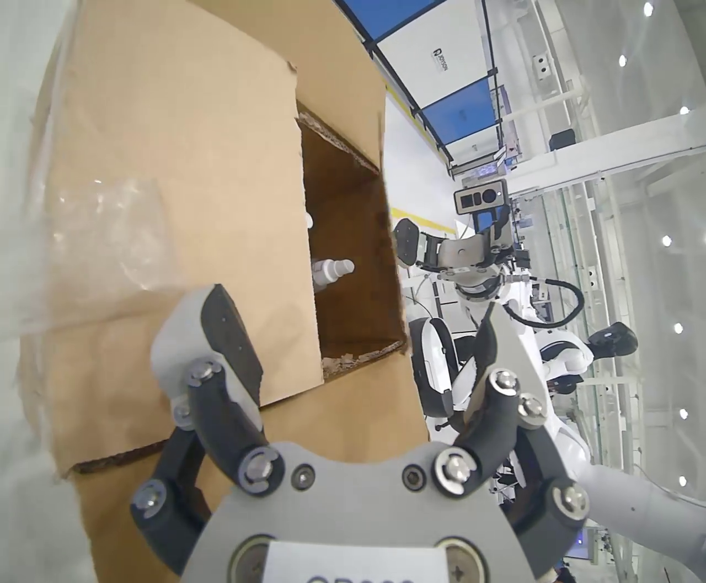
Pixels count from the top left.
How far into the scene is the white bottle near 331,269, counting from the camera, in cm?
~28.5 cm.
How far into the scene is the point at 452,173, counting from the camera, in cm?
~580.9 cm.
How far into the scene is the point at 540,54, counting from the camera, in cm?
~541.0 cm.
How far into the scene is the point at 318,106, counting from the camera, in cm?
~24.0 cm.
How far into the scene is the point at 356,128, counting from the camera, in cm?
~29.3 cm.
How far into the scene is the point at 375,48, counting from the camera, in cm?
~247.9 cm.
